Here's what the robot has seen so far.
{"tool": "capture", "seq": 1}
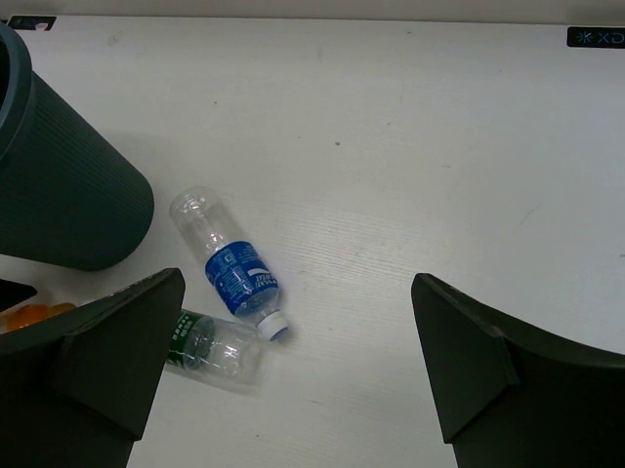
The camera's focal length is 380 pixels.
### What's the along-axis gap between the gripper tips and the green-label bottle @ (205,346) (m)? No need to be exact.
0.09

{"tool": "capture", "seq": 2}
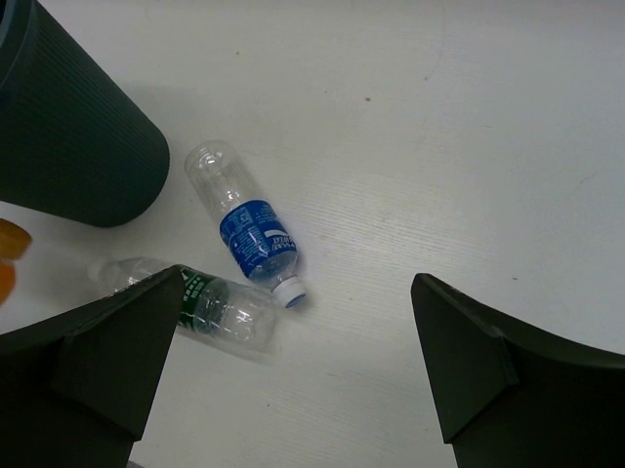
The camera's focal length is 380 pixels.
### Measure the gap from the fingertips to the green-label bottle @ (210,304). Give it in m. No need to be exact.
0.26

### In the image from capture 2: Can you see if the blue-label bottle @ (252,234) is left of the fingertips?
yes

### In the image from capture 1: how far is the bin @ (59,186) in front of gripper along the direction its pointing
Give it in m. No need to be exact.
0.19

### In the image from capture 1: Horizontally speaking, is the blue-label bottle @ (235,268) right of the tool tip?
no

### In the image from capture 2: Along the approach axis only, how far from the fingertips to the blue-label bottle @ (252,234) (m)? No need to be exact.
0.17

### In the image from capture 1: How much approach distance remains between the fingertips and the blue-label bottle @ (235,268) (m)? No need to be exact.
0.16

